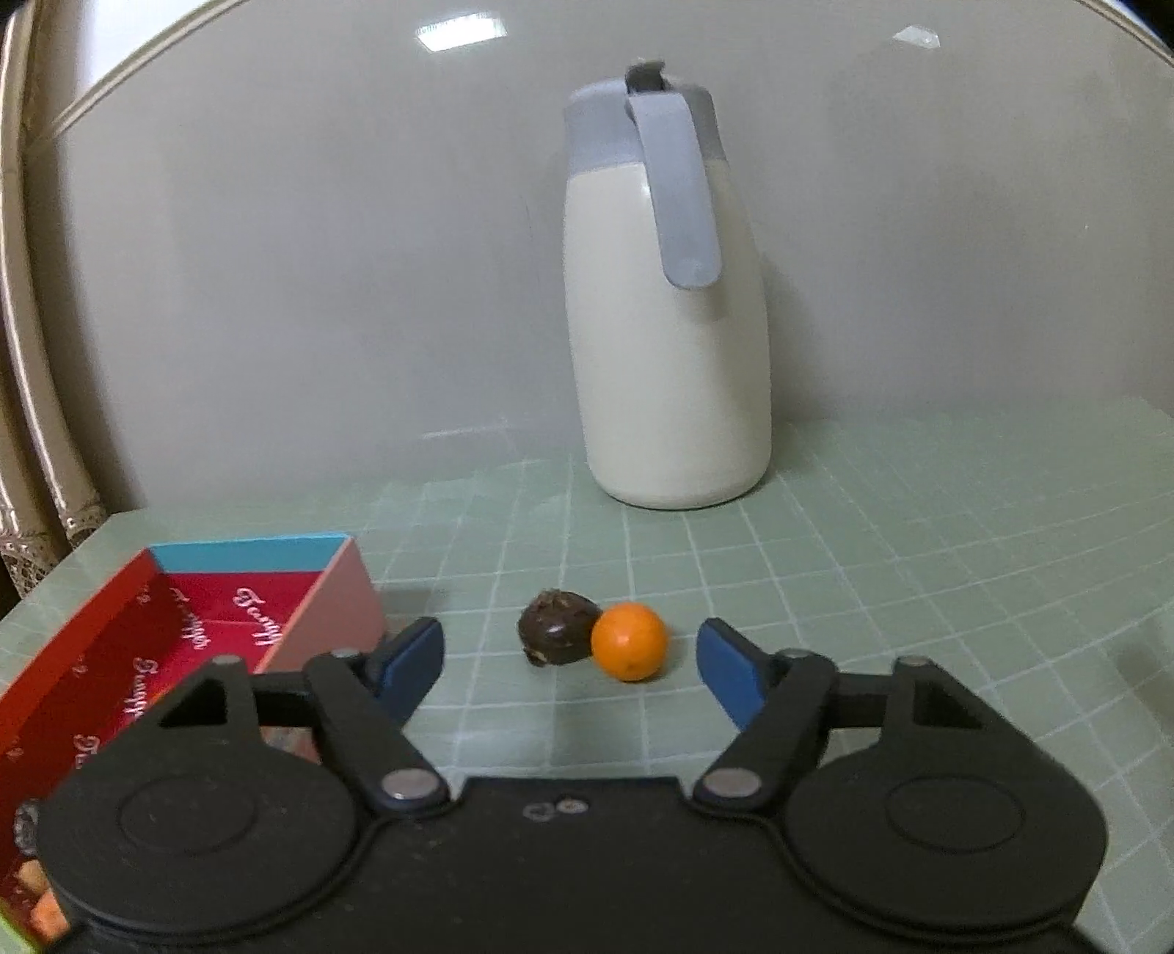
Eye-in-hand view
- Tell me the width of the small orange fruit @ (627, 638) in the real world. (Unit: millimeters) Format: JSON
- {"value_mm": 31}
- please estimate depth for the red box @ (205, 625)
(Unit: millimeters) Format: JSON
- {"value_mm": 274}
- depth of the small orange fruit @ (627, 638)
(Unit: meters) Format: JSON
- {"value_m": 0.204}
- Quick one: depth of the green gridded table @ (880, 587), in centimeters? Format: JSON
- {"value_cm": 23.7}
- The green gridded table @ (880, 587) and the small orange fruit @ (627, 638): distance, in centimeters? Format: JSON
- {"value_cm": 13.5}
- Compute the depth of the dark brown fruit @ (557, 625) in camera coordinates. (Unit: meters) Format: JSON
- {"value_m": 0.225}
